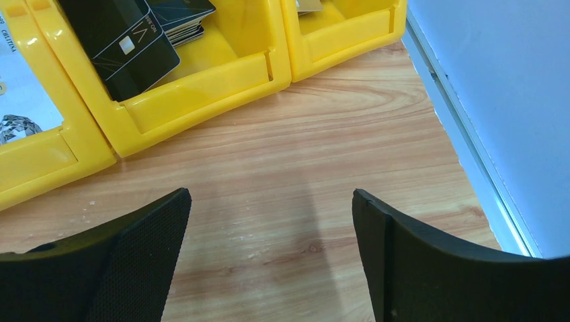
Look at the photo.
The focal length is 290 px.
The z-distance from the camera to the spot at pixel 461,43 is 13 in.
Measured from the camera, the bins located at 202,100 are 7 in away.
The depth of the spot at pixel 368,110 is 10 in.
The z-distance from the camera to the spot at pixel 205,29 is 9 in.
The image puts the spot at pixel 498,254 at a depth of 3 in.
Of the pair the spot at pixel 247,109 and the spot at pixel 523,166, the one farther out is the spot at pixel 523,166.
